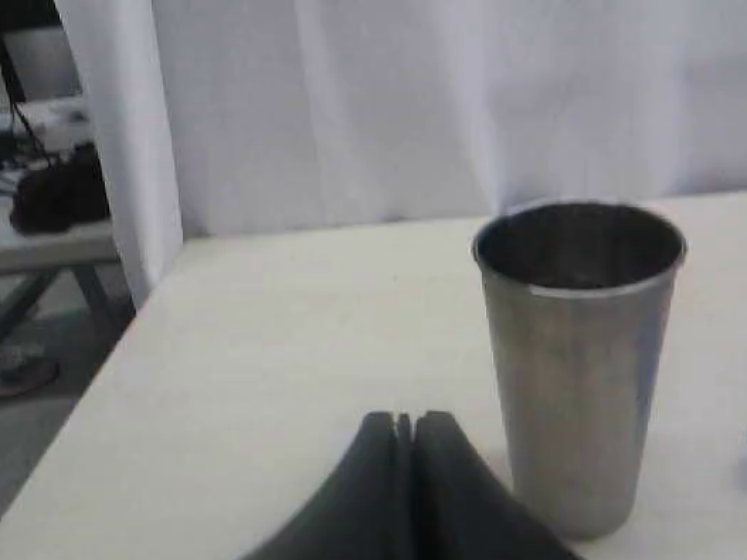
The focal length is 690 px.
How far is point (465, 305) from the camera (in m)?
0.529
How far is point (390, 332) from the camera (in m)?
0.509
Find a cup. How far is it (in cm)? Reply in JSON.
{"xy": [580, 275], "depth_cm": 34.7}
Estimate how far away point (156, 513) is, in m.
0.376
